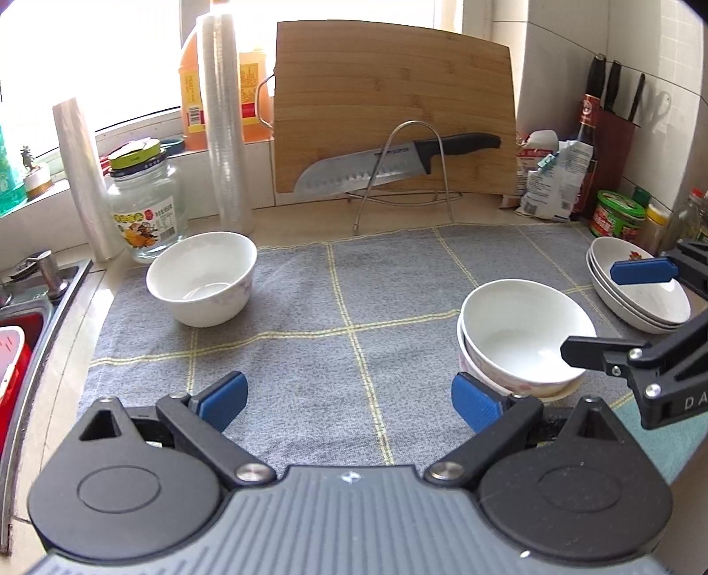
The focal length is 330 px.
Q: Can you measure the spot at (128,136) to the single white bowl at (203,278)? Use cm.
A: Estimated: 38.3 cm.
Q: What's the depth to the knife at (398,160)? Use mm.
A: 404 mm or so.
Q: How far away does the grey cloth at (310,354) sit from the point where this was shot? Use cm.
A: I'd estimate 27.9 cm.
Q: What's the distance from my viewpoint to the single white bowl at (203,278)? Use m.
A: I'd say 0.333 m.
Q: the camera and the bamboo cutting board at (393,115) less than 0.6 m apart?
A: yes
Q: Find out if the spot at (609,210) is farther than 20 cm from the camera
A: yes
